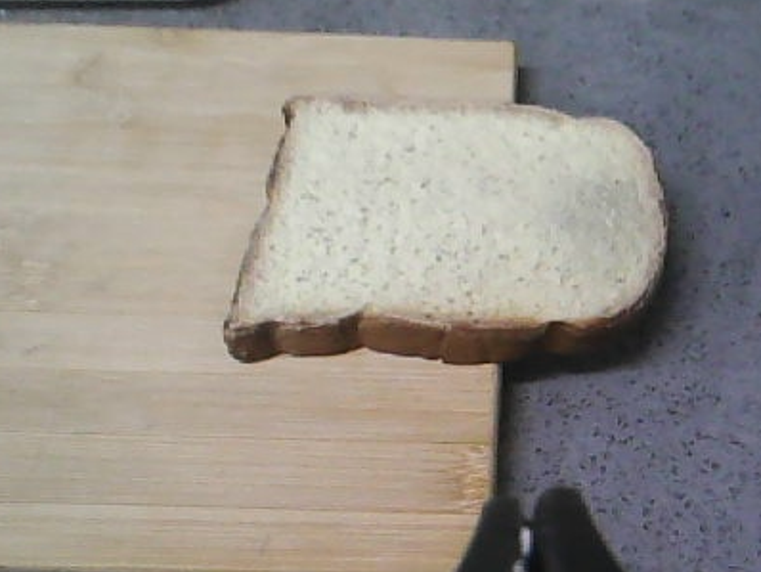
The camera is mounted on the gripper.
Is the bread located at (456, 234) more than 2 in wide, edge to edge? Write 1 for yes and 0 for no.

1

Give me the depth of the bread located at (456, 234). Measure in inches. Reply in plain English.

12.3 in from the camera.

